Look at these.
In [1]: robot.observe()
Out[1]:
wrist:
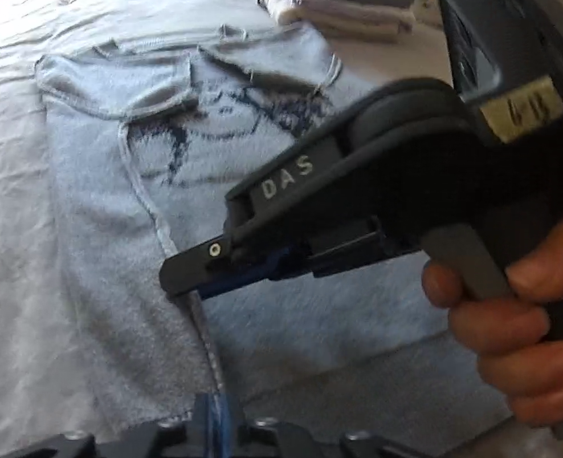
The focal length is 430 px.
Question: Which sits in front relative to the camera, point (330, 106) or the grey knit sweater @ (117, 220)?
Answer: the grey knit sweater @ (117, 220)

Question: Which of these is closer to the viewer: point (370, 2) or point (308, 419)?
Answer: point (308, 419)

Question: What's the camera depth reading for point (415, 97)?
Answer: about 10.8 centimetres

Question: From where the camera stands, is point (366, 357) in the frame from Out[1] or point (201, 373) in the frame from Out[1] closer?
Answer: point (201, 373) in the frame from Out[1]

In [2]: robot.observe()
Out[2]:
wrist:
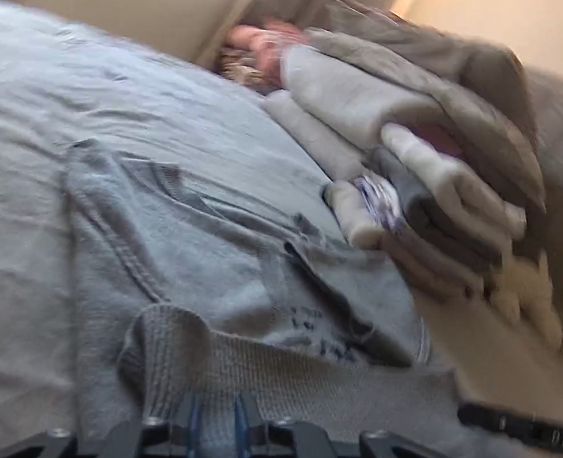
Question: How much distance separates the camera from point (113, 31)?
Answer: about 204.4 centimetres

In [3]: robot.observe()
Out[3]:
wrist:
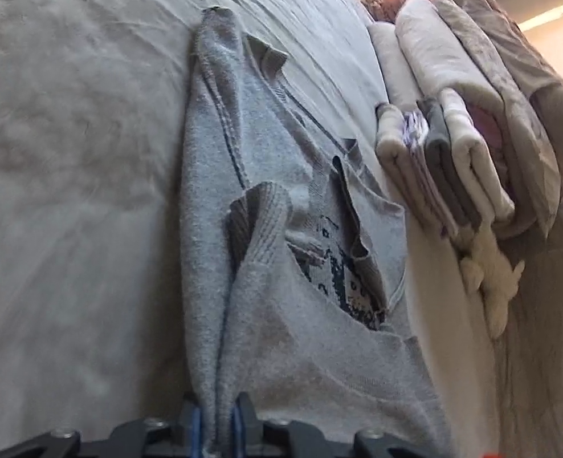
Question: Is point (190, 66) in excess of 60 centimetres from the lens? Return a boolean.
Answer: false

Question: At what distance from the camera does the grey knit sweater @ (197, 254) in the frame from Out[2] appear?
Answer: about 28.3 centimetres

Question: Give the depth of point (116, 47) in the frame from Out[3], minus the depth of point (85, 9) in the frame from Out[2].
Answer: -168.6 centimetres

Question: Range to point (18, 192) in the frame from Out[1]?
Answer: about 26.8 centimetres

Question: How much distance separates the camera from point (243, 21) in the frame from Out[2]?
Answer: about 211.0 centimetres

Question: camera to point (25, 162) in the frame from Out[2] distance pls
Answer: about 27.0 centimetres

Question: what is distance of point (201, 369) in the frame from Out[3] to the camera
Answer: about 13.7 centimetres

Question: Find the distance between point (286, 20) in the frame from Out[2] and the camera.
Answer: about 221.0 centimetres

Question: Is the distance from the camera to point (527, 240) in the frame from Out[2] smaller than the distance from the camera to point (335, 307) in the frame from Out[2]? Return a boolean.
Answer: false

